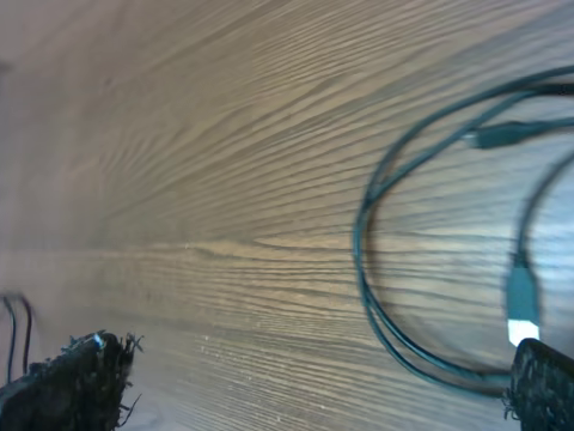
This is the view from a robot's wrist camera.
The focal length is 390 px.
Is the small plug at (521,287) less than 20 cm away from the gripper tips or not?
yes
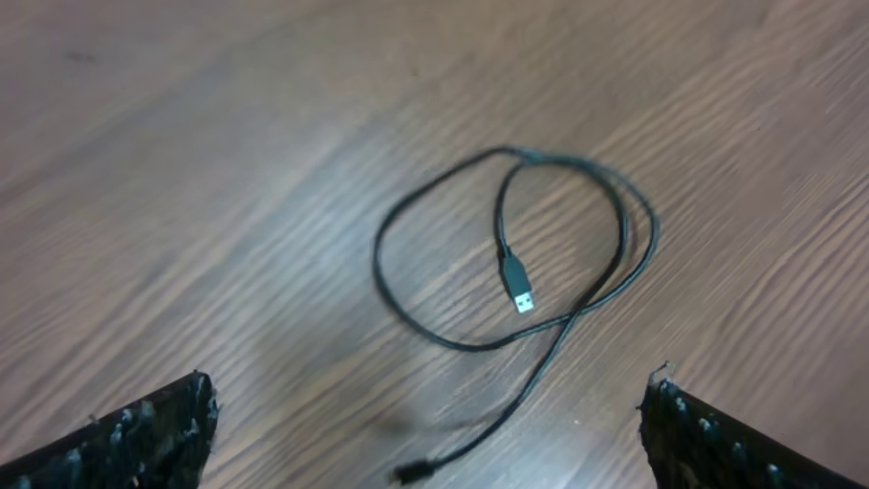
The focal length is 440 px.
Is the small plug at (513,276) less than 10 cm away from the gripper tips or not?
no
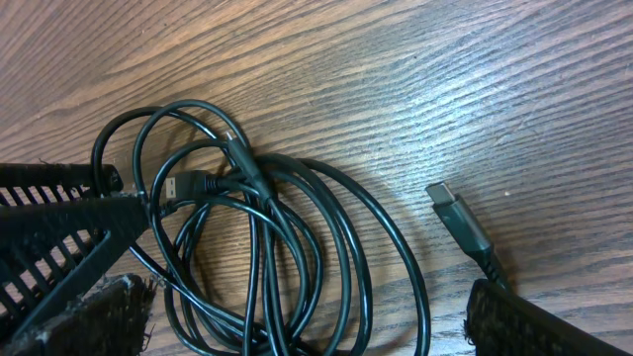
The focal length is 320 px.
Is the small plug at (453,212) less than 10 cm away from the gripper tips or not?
yes
